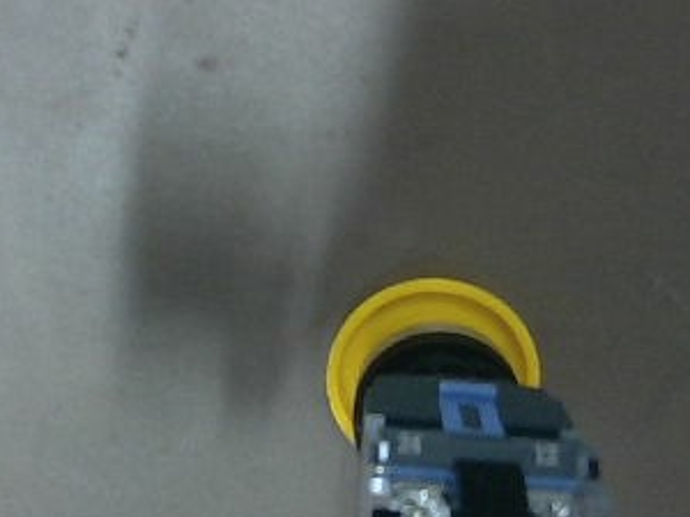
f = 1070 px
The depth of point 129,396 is 21 centimetres.
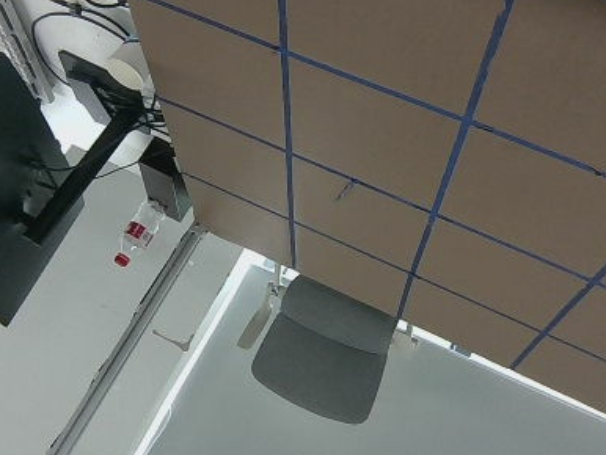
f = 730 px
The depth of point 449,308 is 135 centimetres.
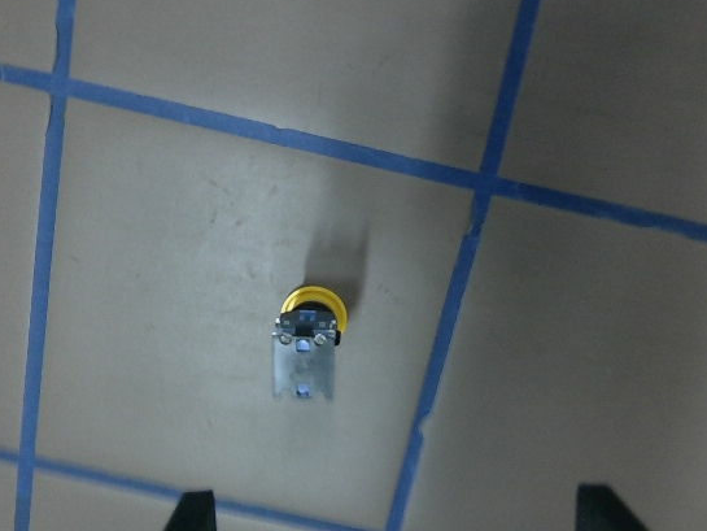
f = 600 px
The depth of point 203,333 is 36 centimetres.
